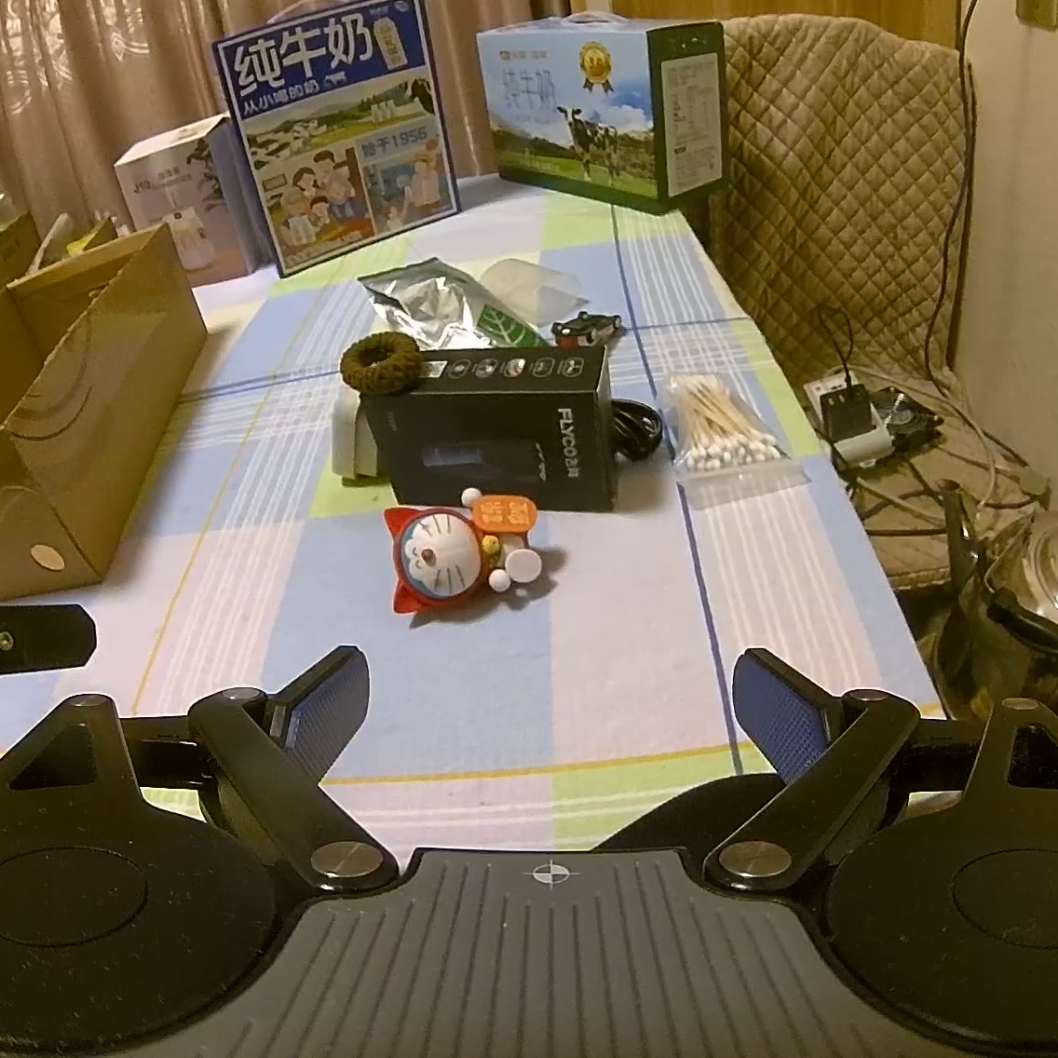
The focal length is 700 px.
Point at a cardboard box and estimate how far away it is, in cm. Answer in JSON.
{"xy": [0, 480], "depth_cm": 32.1}
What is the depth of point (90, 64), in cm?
131.8
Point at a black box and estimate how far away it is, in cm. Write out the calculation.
Position in the image: (502, 421)
Opposite edges: (371, 428), (611, 428)
Apparent span = 611 - 371 = 240 px
Actual span: about 12.9 cm
Distance = focal length * actual span / apparent span = 700 * 12.9 / 240 = 37.6 cm
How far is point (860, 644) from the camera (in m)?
0.294
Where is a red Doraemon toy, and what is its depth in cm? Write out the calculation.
Position in the image: (450, 555)
Opposite edges: (394, 563), (530, 529)
Apparent span = sqrt((530 - 394)^2 + (563 - 529)^2) = 140 px
Actual span: about 6.7 cm
Distance = focal length * actual span / apparent span = 700 * 6.7 / 140 = 33.5 cm
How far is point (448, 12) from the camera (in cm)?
134.6
